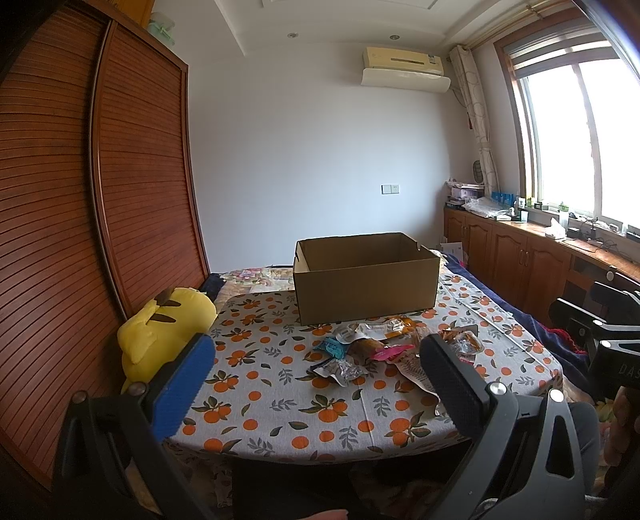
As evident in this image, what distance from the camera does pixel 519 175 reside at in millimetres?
1417

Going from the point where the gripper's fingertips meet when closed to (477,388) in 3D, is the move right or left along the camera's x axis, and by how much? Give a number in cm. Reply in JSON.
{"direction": "right", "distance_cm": 5.5}

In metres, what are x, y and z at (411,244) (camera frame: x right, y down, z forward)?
(0.240, -0.054, 0.604)

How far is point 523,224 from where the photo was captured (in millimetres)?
1295

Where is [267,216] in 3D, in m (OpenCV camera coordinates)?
(-0.470, -0.451, 2.189)

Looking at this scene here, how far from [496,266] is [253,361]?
1.85 meters

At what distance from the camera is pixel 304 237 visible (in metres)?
2.27

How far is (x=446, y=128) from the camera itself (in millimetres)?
1941

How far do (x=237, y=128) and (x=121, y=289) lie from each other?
6.091 feet

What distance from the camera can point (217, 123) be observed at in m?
1.87

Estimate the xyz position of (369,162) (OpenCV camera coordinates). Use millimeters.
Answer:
(467, -934, 2063)

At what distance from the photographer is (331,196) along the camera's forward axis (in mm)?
2155

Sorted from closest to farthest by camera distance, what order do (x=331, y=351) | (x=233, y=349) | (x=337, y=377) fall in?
(x=337, y=377), (x=331, y=351), (x=233, y=349)

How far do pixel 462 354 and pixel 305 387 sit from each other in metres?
0.25

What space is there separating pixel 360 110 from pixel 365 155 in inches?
17.18

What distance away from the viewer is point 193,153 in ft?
6.38

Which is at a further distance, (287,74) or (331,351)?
(287,74)

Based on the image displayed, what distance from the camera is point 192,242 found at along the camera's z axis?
1.19 meters

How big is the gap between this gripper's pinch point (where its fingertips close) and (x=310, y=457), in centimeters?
21.6

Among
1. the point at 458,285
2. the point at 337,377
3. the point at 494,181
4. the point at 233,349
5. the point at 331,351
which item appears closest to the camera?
the point at 337,377

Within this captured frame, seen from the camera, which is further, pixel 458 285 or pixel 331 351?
pixel 458 285

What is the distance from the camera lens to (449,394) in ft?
0.25

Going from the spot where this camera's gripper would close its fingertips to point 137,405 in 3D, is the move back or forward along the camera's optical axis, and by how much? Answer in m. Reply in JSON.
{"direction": "back", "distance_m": 0.076}

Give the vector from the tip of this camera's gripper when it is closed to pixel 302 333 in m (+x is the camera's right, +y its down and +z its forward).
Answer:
(-0.032, 0.101, 0.345)

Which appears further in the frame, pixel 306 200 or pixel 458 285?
pixel 306 200

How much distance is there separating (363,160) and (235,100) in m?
1.34

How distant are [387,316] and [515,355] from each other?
0.939ft
